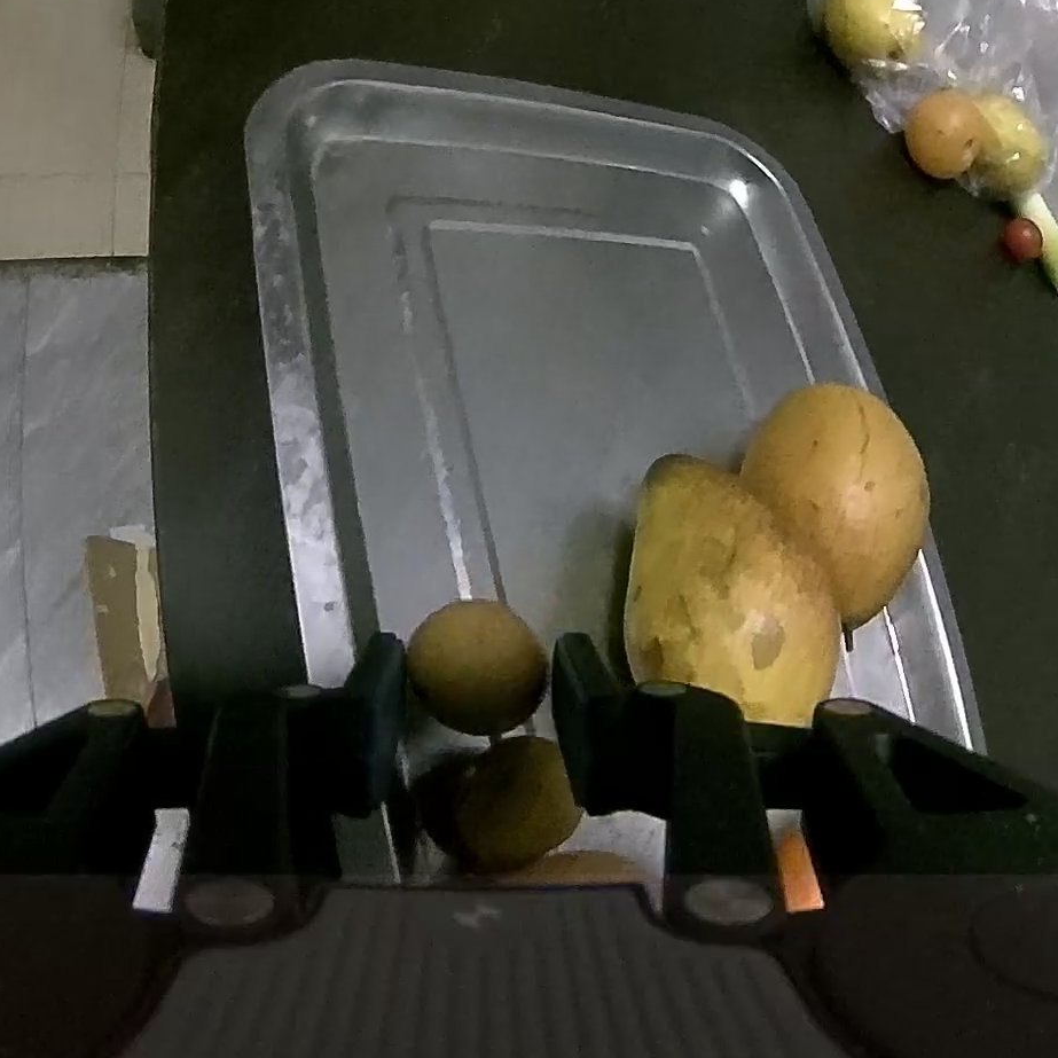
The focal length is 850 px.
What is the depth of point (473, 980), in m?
0.05
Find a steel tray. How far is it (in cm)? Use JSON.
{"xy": [290, 298], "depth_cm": 20.3}
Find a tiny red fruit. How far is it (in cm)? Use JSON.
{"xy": [1020, 237], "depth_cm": 39.7}
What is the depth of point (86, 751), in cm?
8.6
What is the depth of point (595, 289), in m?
0.27
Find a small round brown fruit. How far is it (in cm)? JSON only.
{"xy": [476, 667], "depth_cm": 16.0}
